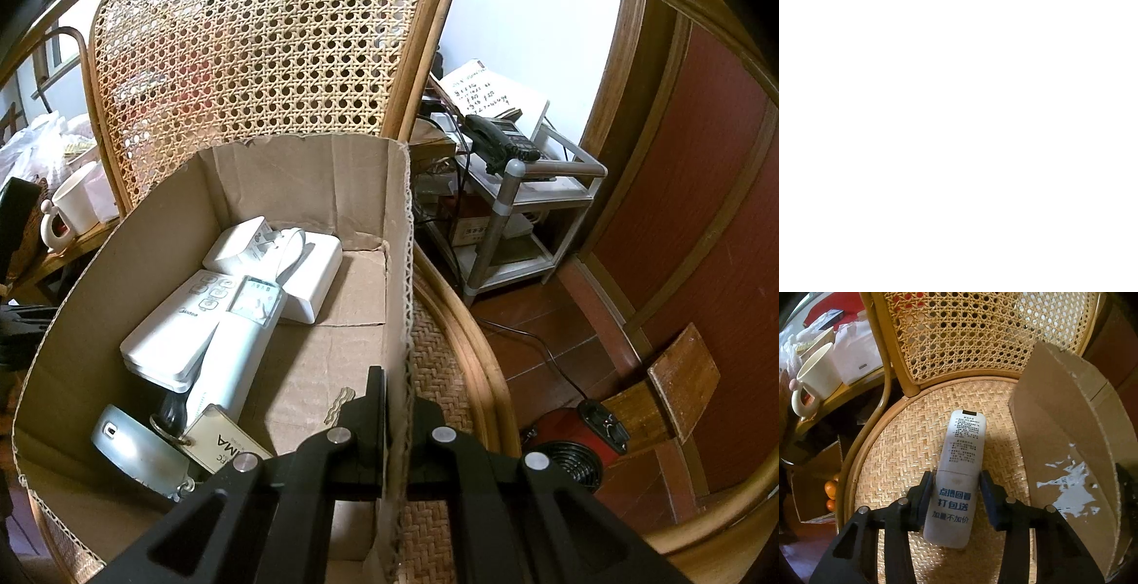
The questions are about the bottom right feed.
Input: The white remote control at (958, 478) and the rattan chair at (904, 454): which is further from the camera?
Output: The rattan chair is farther.
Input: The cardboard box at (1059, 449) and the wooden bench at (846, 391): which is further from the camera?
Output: The wooden bench is farther.
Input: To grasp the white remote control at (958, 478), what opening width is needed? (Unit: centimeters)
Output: The white remote control at (958, 478): about 4 centimetres.
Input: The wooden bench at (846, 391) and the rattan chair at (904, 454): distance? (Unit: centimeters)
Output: About 18 centimetres apart.
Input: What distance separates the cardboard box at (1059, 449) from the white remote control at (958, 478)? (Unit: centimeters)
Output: My estimate is 9 centimetres.
